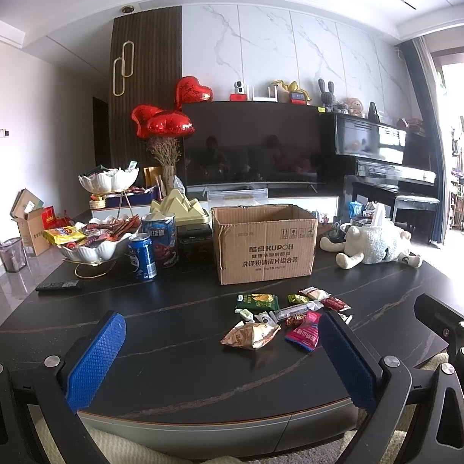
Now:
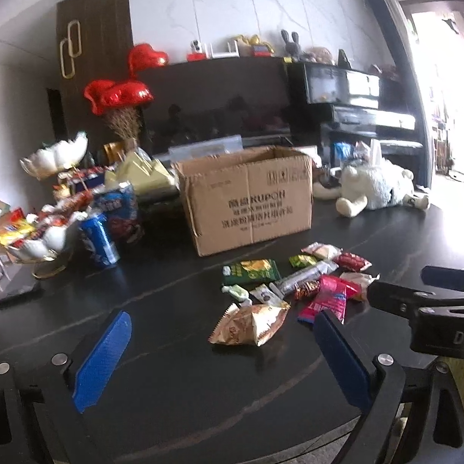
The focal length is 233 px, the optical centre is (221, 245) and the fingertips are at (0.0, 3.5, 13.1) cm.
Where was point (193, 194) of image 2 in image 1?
[224, 238]
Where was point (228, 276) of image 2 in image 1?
[241, 302]
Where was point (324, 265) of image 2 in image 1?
[312, 304]
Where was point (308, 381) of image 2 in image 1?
[285, 378]
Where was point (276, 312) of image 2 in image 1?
[269, 329]
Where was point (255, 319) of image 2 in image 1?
[254, 330]
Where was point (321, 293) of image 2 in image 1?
[304, 323]
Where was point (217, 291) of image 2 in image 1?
[231, 311]
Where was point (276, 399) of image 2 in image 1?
[260, 386]
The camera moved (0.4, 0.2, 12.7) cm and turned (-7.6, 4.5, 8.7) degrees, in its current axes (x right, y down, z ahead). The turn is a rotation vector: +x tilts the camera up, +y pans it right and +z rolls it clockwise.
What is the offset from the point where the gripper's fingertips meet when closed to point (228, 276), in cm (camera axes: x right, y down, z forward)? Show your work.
Same point in image 1: (241, 302)
Lens distortion: small
Corrected for the turn = (241, 302) rotated by (7.6, -4.5, -8.7) degrees = (228, 268)
Shift in y = 268 - 276 = -8 px, too small to triangulate
Depth ≈ 34.4 cm
Right of the camera = (x - centre x) · depth / focal length = (228 - 221) · 34.4 / 233 = 1.0 cm
Down from the camera = (y - centre y) · depth / focal length = (276 - 245) · 34.4 / 233 = 4.6 cm
From the fingertips = (right, down, depth) - fingertips = (1.0, 4.6, 34.4) - (0.0, 3.5, 13.1) = (1.0, 1.1, 21.3) cm
Between the fingers? no
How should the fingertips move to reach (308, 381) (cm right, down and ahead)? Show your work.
Same point in image 1: (285, 378)
Lens distortion: large, but it has little effect on this depth
Corrected for the turn = (285, 378) rotated by (7.6, -4.5, -8.7) degrees = (278, 329)
Shift in y = 329 - 381 = -52 px
Pixels from centre = 329 - 245 = 84 px
Depth = (focal length · move down - pixels from centre · move ahead) / shift = (233 · 0.2 - 84 · 12.7) / (-52) = (46.6 - 1066.8) / (-52) = -1020.2 / (-52) = 19.6 cm
Right of the camera ≈ 8.8 cm
Down from the camera ≈ 13.7 cm
From the fingertips = (right, down, depth) - fingertips = (8.8, 13.7, 19.6) - (0.0, 3.5, 13.1) = (8.8, 10.2, 6.5) cm
Between the fingers? no
